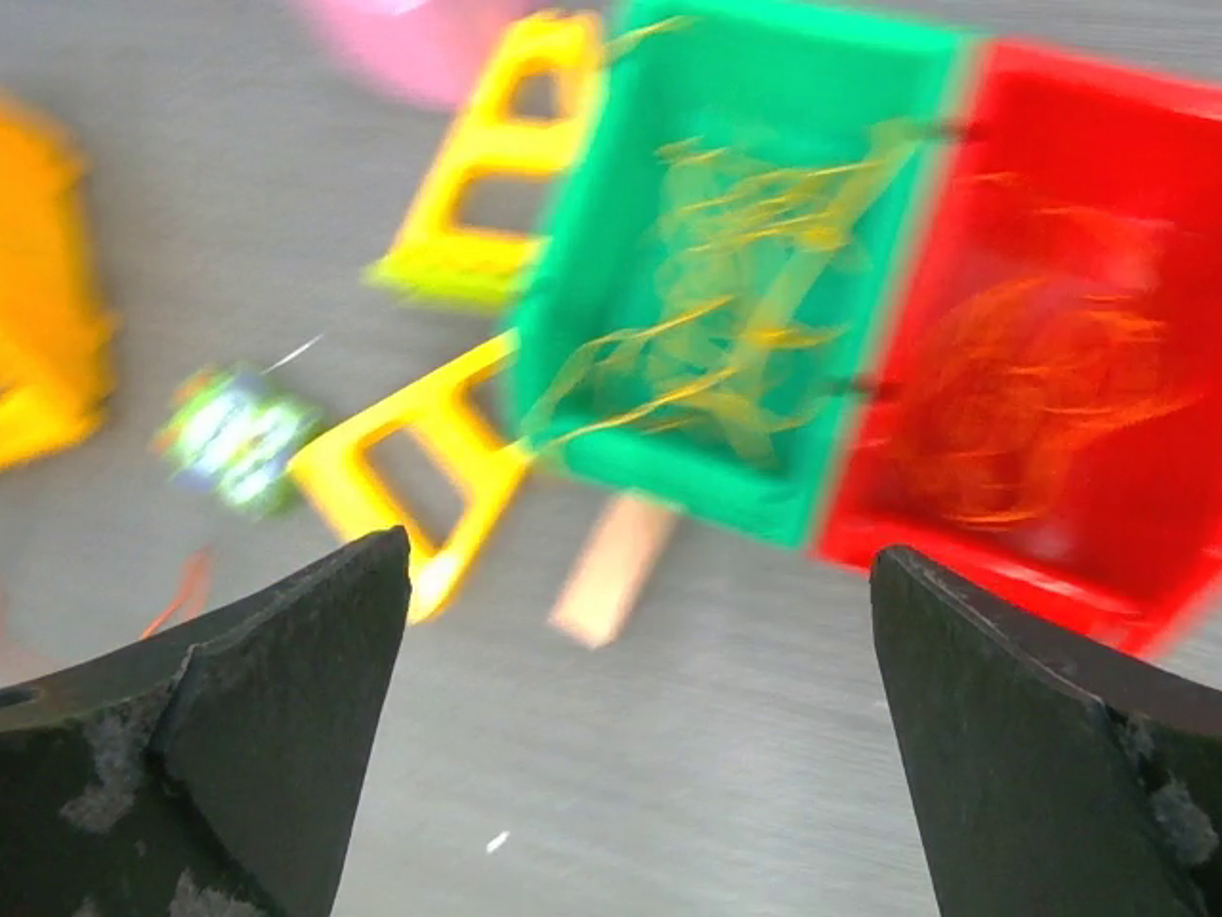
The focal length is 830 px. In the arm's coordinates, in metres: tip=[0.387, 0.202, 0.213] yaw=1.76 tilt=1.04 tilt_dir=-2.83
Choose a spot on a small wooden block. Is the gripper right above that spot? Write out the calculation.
Small wooden block: pixel (632, 530)
Spot straight below the gripper: (742, 573)
Offset right in the picture: about -0.043 m
Offset up in the picture: about 0.017 m
Picture right, in the arm's axes = (cos(yaw), sin(yaw)) = (cos(1.76), sin(1.76)) = (-0.188, 0.982)
Picture up, in the arm's axes = (-sin(yaw), cos(yaw)) = (-0.982, -0.188)
Move = offset right * picture right + offset up * picture up = -0.043 * (-0.188, 0.982) + 0.017 * (-0.982, -0.188) = (-0.009, -0.045) m
Target = tip + move = (0.387, 0.202) + (-0.009, -0.045) = (0.378, 0.157) m
Distance to move = sqrt((-0.009)^2 + (-0.045)^2) = 0.046 m
Lined up (within 0.02 m)? 0.046 >= 0.02, so no
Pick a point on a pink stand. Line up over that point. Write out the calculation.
Pink stand: pixel (413, 42)
Spot straight below the gripper: (742, 573)
Offset right in the picture: about -0.131 m
Offset up in the picture: about 0.220 m
Picture right, in the arm's axes = (cos(yaw), sin(yaw)) = (cos(1.76), sin(1.76)) = (-0.188, 0.982)
Picture up, in the arm's axes = (-sin(yaw), cos(yaw)) = (-0.982, -0.188)
Move = offset right * picture right + offset up * picture up = -0.131 * (-0.188, 0.982) + 0.220 * (-0.982, -0.188) = (-0.191, -0.170) m
Target = tip + move = (0.387, 0.202) + (-0.191, -0.170) = (0.196, 0.032) m
Distance to move = sqrt((-0.191)^2 + (-0.170)^2) = 0.256 m
Lined up before moving (within 0.02 m)? 0.256 >= 0.02, so no
